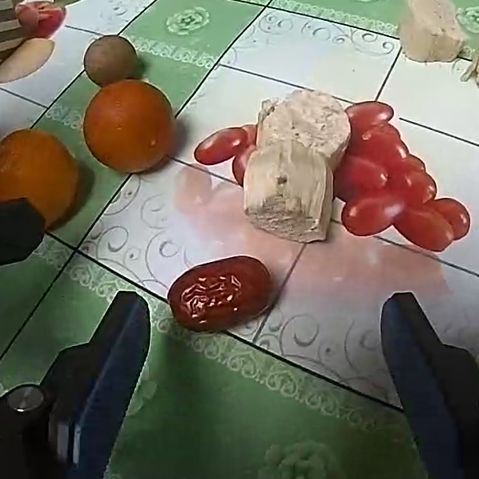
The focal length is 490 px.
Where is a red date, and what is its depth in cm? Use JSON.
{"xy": [219, 291], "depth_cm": 12.7}
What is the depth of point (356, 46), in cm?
20.2
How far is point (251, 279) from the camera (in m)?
0.13
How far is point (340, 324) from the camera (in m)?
0.13
